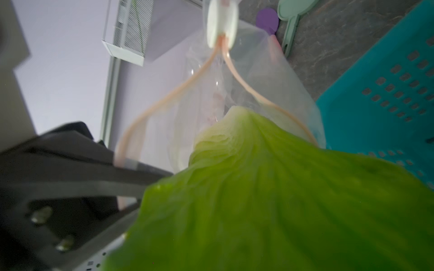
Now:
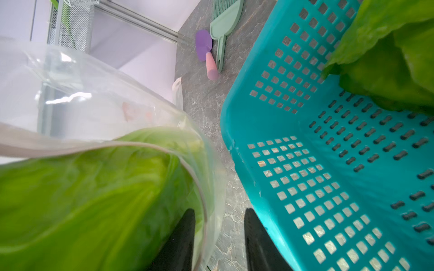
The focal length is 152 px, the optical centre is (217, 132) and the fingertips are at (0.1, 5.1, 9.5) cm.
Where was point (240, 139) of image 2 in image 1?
[335, 143]
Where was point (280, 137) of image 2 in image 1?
[385, 149]
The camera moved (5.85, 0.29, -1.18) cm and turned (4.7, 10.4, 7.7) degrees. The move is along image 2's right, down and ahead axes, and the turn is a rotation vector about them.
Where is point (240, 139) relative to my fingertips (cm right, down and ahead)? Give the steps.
Same point in image 1: (335, 143)
Lens distortion: small
Corrected for the turn = (335, 143) rotated by (-4.7, -10.4, -7.7) degrees = (297, 141)
Shift in x = 297 - 240 = 57 px
Pixels from centre = 297 - 217 = 80 px
Depth = (focal length * move right - pixels from centre * move ahead) / shift = (152 * 5.85 - 80 * (-1.18)) / 57 = (889.2 - (-94.4)) / 57 = 983.6 / 57 = 17.3 cm
Right of the camera = (x - centre x) * depth / focal length = (240 - 217) * 17.3 / 152 = 2.6 cm
Down from the camera = (y - centre y) * depth / focal length = (139 - 132) * 17.3 / 152 = 0.8 cm
Offset = (right, down, depth) - fingertips = (2.6, 0.8, 17.3) - (0.1, 5.1, 9.5) = (2.5, -4.3, 7.8) cm
Between the fingers? no
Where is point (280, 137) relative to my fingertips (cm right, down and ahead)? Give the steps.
Same point in image 1: (385, 149)
Lens distortion: small
Corrected for the turn = (385, 149) rotated by (-4.7, -10.4, -7.7) degrees = (336, 140)
Shift in x = 336 - 280 = 56 px
Pixels from centre = 336 - 217 = 119 px
Depth = (focal length * move right - pixels from centre * move ahead) / shift = (152 * 5.85 - 119 * (-1.18)) / 56 = (889.2 - (-140.42)) / 56 = 1029.62 / 56 = 18.4 cm
Right of the camera = (x - centre x) * depth / focal length = (280 - 217) * 18.4 / 152 = 7.6 cm
Down from the camera = (y - centre y) * depth / focal length = (137 - 132) * 18.4 / 152 = 0.6 cm
Offset = (right, down, depth) - fingertips = (7.6, 0.6, 18.4) - (0.1, 5.1, 9.5) = (7.5, -4.5, 8.9) cm
Between the fingers? no
